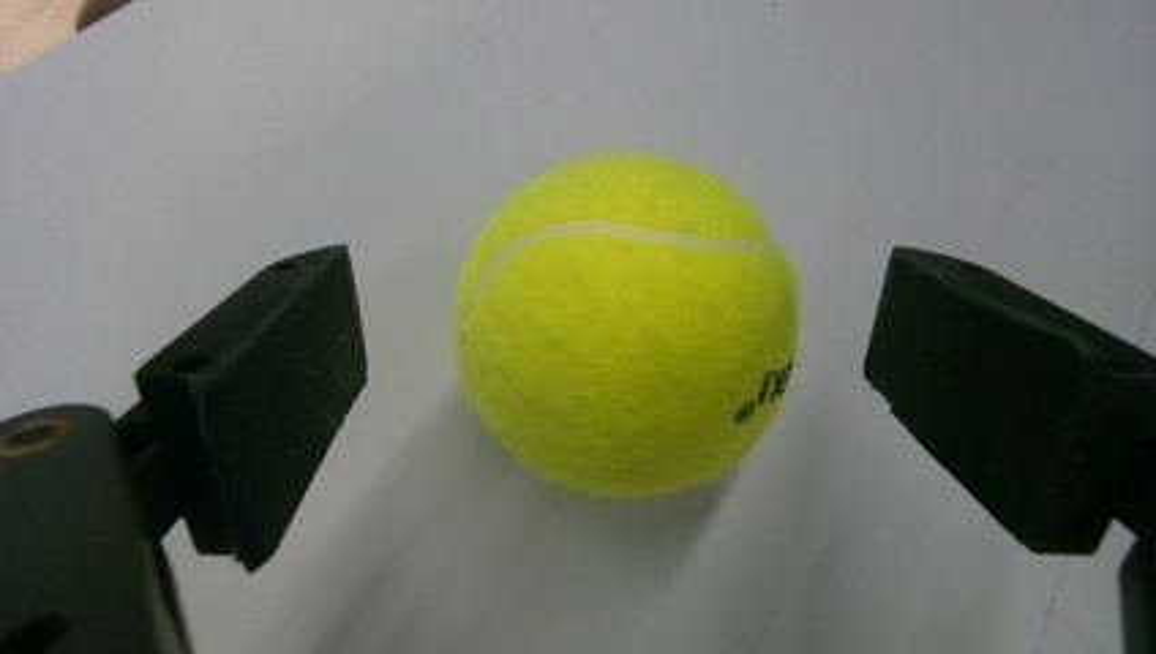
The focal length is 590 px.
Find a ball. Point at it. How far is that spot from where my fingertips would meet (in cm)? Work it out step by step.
Where the fingertips would meet: pixel (603, 301), depth ≈ 10.8 cm
Ball: pixel (628, 322), depth ≈ 8.7 cm
Forward = object depth − fingertip depth = 8.7 − 10.8 = -2.1 cm
Right of the fingertips ≈ 0.3 cm
Down from the fingertips ≈ 0.4 cm
Straight-line distance = √(forward² + right² + down²) = √((-2.1)² + 0.3² + 0.4²) = 2.2 cm
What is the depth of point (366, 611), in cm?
12.2
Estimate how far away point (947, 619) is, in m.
0.135
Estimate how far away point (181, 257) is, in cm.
14.8
